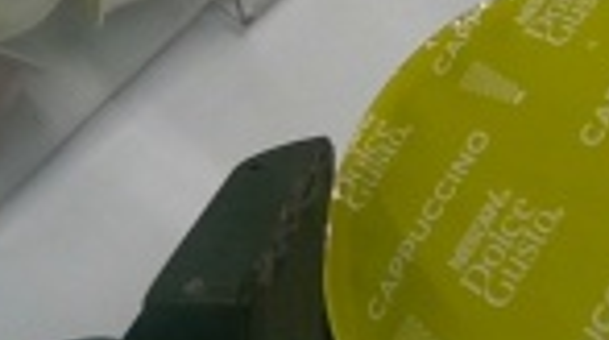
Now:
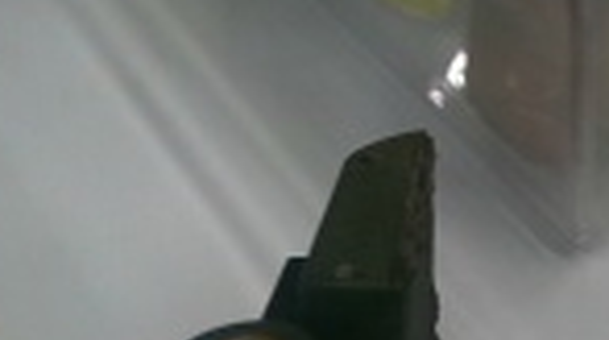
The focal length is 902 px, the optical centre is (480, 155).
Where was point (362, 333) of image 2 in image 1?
on the gripper
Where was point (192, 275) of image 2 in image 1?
out of view
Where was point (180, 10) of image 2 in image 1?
out of view
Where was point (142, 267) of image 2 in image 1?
out of view
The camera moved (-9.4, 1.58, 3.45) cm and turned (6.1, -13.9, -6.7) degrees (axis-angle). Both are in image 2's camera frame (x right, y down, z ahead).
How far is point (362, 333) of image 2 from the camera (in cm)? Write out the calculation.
Match in image 1: it moves with the camera, so can't triangulate
Depth by eye ≈ 7.5 cm
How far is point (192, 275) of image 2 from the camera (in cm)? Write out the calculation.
Match in image 1: out of view, so can't triangulate
Depth by eye ≈ 19.0 cm
